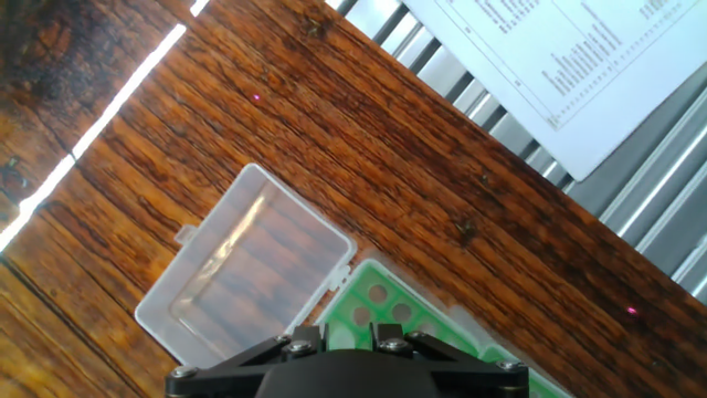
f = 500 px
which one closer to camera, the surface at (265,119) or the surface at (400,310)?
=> The surface at (400,310).
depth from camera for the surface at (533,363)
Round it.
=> 0.42m.
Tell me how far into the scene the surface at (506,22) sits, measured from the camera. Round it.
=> 0.43m.
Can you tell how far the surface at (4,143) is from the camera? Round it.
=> 0.44m.
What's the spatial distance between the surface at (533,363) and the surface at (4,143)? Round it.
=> 0.49m.
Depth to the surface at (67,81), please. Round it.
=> 0.44m.
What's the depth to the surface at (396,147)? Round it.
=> 0.43m.
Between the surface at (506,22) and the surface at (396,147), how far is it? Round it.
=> 0.14m.
